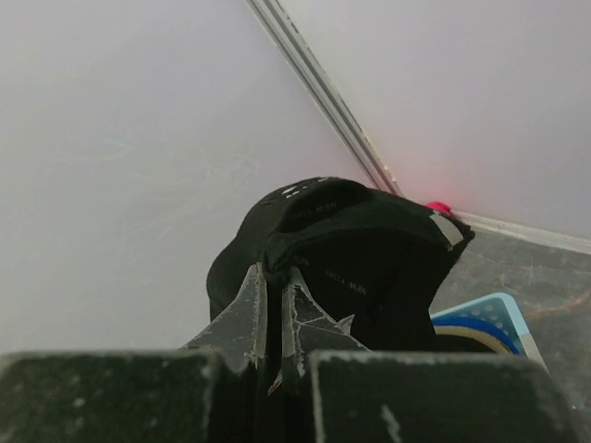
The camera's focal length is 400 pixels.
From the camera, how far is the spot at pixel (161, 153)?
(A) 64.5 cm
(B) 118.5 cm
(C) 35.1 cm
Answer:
(A)
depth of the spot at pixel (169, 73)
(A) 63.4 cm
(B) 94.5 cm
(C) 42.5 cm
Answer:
(A)
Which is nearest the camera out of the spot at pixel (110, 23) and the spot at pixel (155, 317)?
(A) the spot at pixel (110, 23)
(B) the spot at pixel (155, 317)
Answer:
(A)
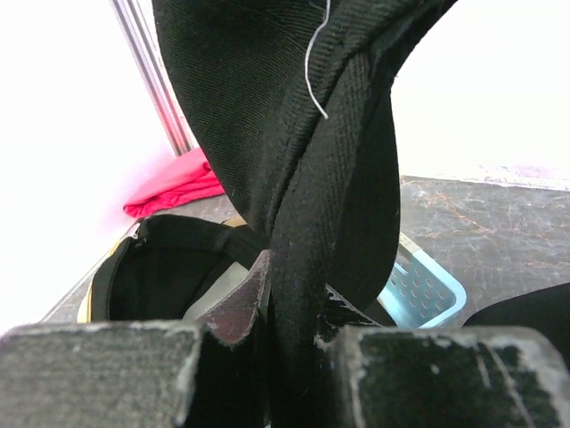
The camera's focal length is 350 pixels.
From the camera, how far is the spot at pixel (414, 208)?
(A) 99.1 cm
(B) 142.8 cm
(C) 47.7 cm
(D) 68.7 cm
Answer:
(C)
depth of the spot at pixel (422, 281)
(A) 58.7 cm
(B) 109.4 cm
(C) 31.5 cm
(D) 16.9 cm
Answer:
(C)
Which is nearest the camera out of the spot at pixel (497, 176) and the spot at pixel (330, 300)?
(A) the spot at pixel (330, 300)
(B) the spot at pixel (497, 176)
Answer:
(A)
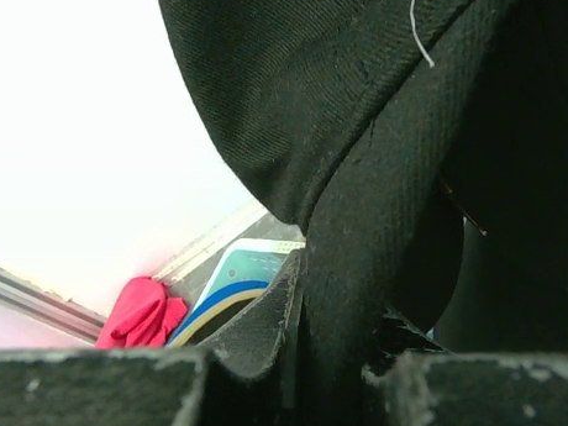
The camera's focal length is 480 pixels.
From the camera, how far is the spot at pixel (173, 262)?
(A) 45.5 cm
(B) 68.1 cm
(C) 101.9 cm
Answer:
(B)
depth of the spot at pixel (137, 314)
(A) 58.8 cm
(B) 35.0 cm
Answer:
(A)
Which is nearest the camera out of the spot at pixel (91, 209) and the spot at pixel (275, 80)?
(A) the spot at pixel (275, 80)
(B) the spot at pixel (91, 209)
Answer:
(A)
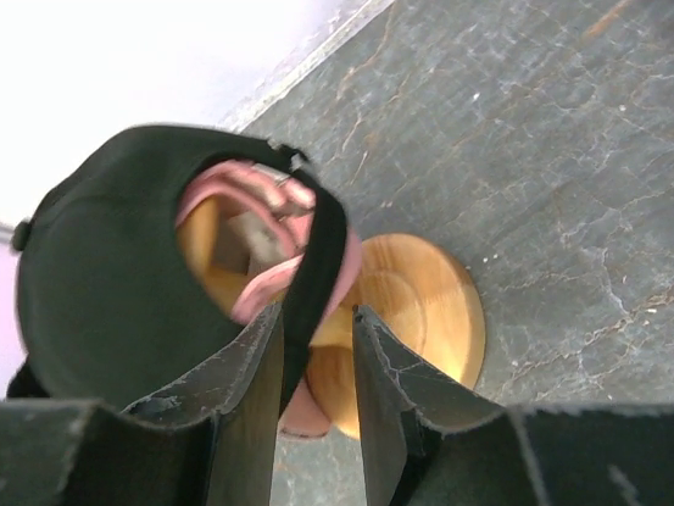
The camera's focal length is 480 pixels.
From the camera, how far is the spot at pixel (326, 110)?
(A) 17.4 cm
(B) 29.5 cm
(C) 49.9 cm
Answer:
(C)
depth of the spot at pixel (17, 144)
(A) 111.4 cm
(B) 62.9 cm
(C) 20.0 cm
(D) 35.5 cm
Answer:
(B)
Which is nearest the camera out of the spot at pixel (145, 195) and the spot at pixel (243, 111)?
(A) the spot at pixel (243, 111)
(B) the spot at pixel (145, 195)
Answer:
(B)
